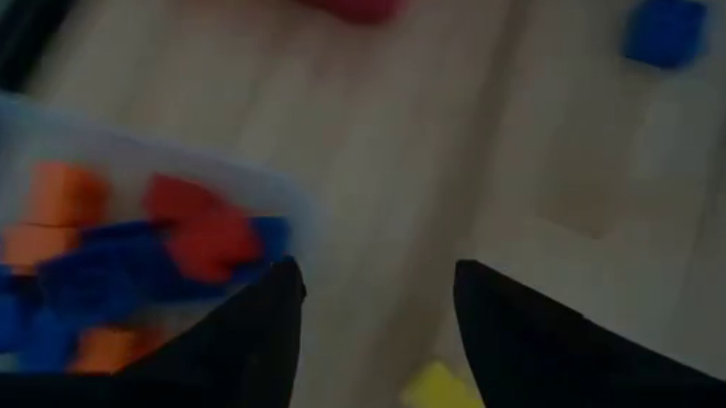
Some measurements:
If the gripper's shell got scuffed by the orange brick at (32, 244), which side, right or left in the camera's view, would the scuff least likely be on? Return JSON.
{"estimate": "right"}
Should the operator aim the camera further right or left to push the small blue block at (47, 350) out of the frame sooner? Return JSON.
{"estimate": "right"}
